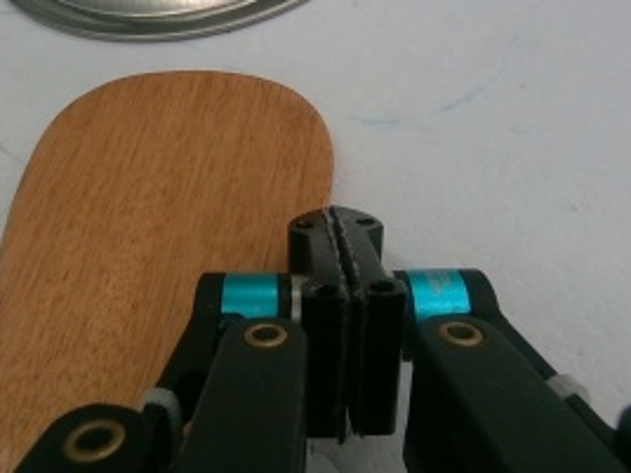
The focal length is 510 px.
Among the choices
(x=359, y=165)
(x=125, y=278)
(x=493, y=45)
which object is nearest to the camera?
(x=125, y=278)

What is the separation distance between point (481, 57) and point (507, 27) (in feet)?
0.05

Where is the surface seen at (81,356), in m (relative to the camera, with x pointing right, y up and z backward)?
(-0.047, -0.024, -0.099)

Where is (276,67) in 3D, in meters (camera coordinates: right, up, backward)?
(-0.012, 0.049, -0.148)

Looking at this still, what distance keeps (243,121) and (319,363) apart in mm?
76

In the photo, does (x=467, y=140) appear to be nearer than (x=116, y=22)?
Yes

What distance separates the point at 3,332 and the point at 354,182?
85 mm

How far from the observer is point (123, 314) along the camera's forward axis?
0.10m

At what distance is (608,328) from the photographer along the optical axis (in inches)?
4.28

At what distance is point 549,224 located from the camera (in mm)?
121

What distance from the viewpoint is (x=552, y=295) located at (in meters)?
0.11

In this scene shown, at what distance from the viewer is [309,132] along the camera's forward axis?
0.414ft

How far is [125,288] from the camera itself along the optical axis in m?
0.11

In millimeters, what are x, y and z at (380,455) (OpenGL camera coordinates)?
(12, -41, -96)

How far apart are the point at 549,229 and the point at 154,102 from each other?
10.1 centimetres

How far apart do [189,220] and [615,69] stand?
0.400 feet

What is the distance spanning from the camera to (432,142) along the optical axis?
0.438ft

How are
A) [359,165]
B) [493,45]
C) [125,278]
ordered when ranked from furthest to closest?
[493,45] → [359,165] → [125,278]

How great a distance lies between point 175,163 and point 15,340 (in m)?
0.05

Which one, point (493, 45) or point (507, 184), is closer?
point (507, 184)

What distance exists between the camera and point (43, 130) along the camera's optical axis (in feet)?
0.45

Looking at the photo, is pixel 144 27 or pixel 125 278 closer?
pixel 125 278

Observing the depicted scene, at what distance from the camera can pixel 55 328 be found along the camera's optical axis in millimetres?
102
